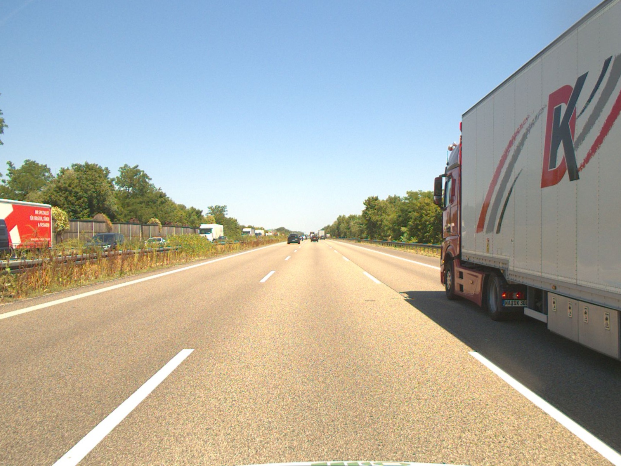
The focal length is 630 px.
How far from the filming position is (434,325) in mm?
10340

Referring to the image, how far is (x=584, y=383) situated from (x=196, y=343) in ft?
15.8

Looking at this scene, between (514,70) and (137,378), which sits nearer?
(137,378)

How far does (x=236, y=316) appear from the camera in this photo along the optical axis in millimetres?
11299

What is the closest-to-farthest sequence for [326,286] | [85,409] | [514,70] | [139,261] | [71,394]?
[85,409] → [71,394] → [514,70] → [326,286] → [139,261]

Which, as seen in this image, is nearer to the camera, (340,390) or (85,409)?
(85,409)

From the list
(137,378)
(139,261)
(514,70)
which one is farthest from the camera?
(139,261)

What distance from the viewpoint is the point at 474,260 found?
43.0 ft

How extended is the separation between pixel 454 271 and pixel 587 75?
7806 millimetres

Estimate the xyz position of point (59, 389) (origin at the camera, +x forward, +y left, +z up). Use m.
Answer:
(6.00, 2.37, -1.41)

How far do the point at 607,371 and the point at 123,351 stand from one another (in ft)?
18.9

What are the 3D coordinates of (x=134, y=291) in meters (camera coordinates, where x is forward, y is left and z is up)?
(16.19, 4.49, -1.42)

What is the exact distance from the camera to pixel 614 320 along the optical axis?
680cm

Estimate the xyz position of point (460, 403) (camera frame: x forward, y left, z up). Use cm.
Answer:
(561, -134, -146)

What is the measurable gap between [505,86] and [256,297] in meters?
7.13

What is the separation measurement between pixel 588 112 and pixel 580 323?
2.49 m

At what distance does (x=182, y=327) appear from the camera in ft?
32.6

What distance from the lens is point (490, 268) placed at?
41.0ft

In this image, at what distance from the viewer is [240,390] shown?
19.6 ft

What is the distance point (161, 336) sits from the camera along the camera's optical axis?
354 inches

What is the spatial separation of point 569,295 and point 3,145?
5564 cm

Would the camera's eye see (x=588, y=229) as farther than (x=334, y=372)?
Yes

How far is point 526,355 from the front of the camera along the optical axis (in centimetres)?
769
